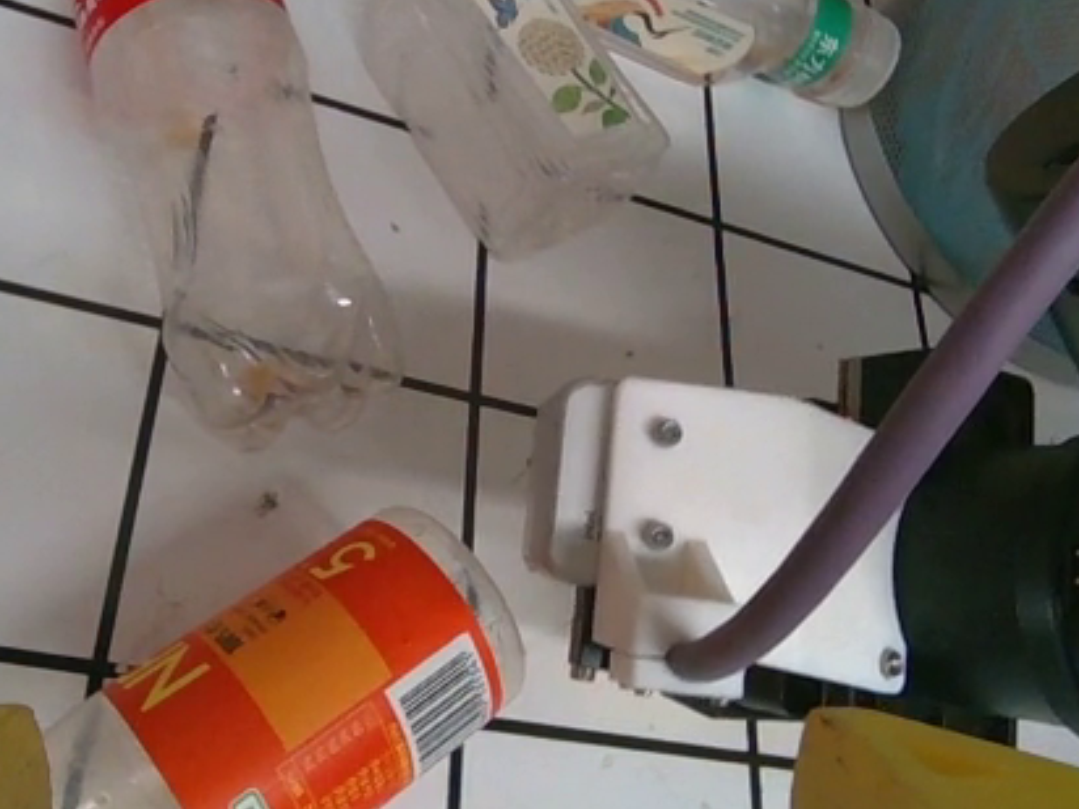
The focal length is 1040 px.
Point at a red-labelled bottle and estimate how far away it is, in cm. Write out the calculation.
Location: (192, 40)
Edge pixels: (94, 117), (302, 52)
Apparent size = √((302 - 94)² + (117 - 52)²) = 218 px
Actual size ≈ 6.3 cm
Depth = focal length · actual size / apparent size = 1040 · 6.3 / 218 = 30.1 cm
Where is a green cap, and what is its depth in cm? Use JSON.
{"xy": [823, 40], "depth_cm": 41.7}
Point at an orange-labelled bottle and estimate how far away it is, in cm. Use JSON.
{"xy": [294, 721], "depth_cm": 21.6}
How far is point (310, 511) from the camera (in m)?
0.300
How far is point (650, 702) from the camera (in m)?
0.314
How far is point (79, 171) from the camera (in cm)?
31.6
